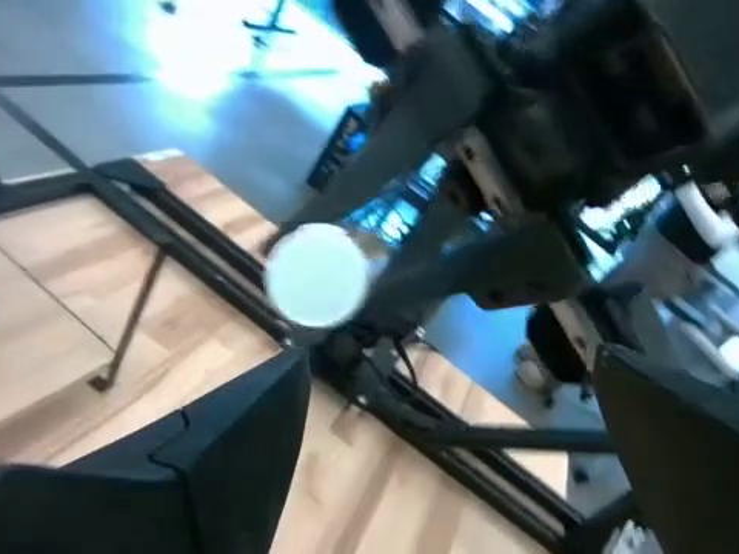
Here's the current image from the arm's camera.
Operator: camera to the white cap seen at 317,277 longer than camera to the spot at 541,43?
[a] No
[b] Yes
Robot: a
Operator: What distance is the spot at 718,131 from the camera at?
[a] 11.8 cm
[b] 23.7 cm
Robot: a
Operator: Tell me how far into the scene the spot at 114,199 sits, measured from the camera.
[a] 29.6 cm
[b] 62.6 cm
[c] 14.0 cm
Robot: b
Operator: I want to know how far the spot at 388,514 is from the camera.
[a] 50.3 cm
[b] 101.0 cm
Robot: a
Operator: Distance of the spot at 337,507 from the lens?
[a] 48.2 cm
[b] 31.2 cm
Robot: a
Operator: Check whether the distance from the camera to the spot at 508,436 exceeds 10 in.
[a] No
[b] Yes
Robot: b
